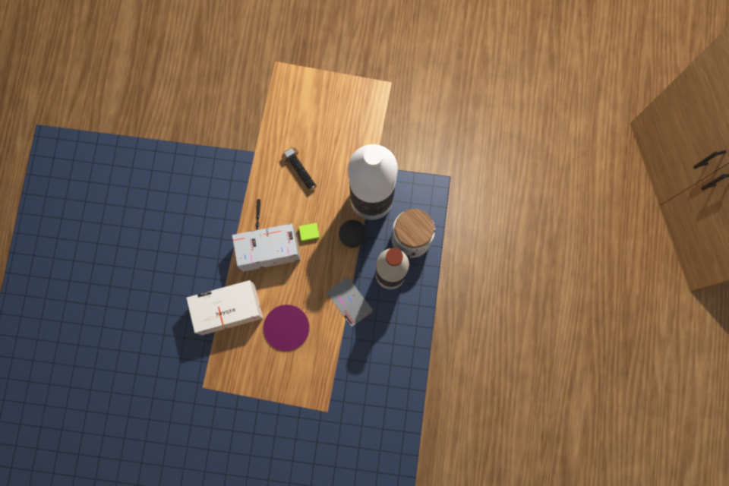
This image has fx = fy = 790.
In three-dimensional space, how far apart are the surface at [271, 240] and the jar at [413, 232]?
A: 1.7ft B: 0.9ft C: 0.5ft
B: 0.9ft
Looking at this photo, what's the depth of the ball at [352, 233]?
A: 3.0ft B: 5.1ft C: 8.9ft
B: 5.1ft
Along the viewing direction, how far away is the bottle at [391, 268]?
A: 4.7ft B: 7.8ft
A: 4.7ft
